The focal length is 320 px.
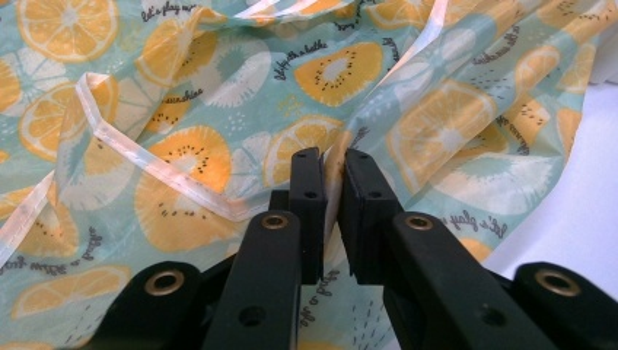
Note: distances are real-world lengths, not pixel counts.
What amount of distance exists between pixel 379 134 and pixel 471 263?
0.075m

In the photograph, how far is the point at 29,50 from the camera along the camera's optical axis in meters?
0.177

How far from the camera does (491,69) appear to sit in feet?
0.486

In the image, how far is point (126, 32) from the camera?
185 millimetres

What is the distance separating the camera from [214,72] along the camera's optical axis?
174 millimetres

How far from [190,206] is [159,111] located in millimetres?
69

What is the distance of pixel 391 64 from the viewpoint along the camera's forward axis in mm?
168

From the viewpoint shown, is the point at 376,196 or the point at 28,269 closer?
the point at 376,196

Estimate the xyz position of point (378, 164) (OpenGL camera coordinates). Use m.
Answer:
(0.028, 0.005, -0.129)

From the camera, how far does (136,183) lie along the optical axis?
0.426ft

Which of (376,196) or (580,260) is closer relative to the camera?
(376,196)

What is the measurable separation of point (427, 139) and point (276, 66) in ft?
0.299

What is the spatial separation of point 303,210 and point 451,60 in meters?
0.103

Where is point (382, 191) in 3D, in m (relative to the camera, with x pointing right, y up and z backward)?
(0.020, -0.004, -0.084)

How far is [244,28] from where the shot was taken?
0.570ft

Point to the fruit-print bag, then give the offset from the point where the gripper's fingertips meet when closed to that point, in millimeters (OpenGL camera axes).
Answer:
(219,110), offset (-58, 37, -58)

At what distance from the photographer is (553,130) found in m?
0.149

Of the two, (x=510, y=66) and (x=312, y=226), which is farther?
(x=510, y=66)
